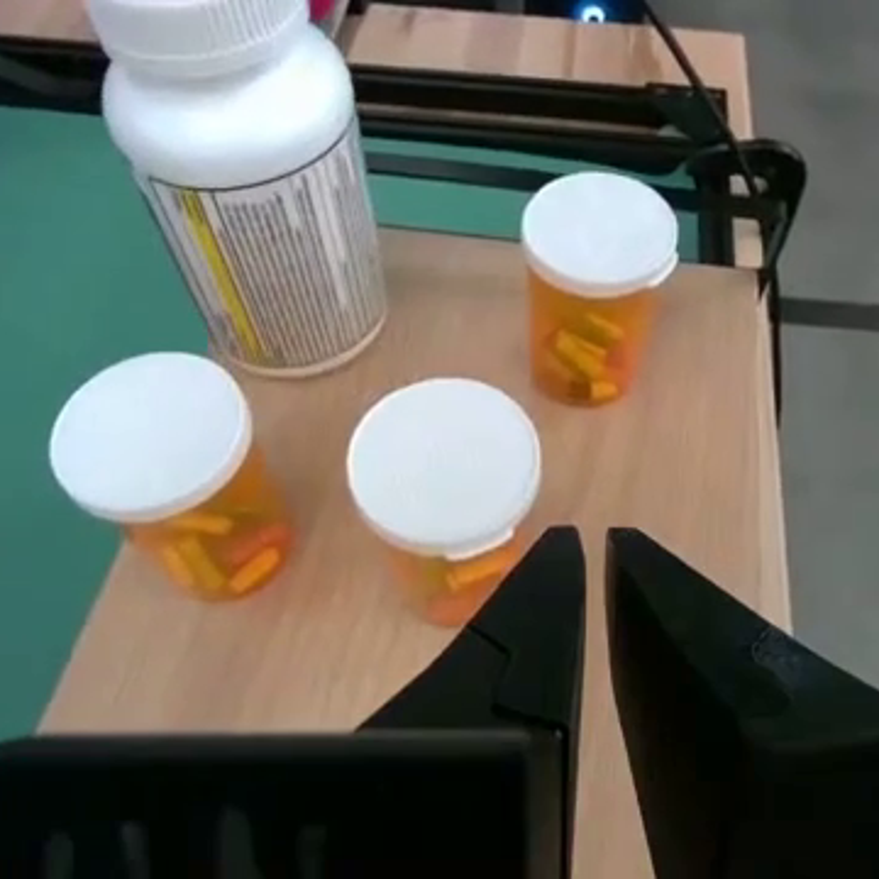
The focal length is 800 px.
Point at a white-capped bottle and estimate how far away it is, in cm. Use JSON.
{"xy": [228, 98], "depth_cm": 19.0}
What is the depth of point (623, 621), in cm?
9.2
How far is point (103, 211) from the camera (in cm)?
52.7
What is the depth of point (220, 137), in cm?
19.3
